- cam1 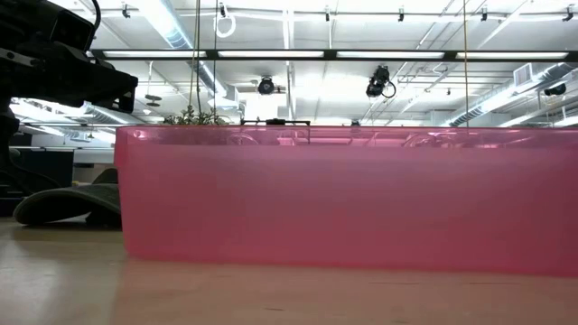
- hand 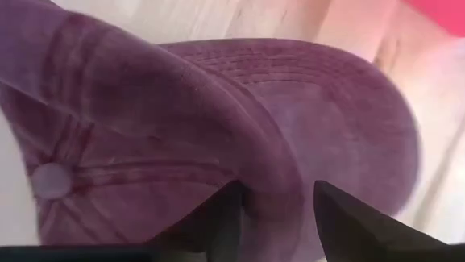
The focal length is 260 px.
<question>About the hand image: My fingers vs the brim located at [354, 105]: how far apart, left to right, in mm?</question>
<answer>Roughly 43 millimeters right.</answer>
